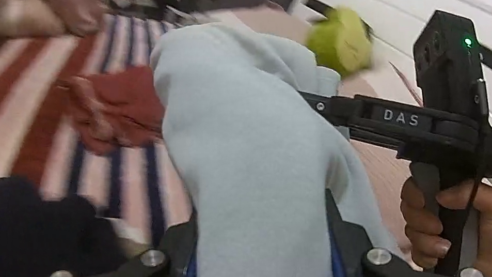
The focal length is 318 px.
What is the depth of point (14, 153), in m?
0.42
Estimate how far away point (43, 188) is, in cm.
39.9
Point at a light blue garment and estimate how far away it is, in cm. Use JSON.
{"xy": [251, 180], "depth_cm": 10.6}
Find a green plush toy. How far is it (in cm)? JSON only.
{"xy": [341, 45], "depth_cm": 97.3}
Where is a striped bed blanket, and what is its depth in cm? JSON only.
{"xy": [9, 87], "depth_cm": 55.9}
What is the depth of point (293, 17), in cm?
149.9
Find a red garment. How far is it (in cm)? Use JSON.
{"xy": [117, 102], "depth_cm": 58.9}
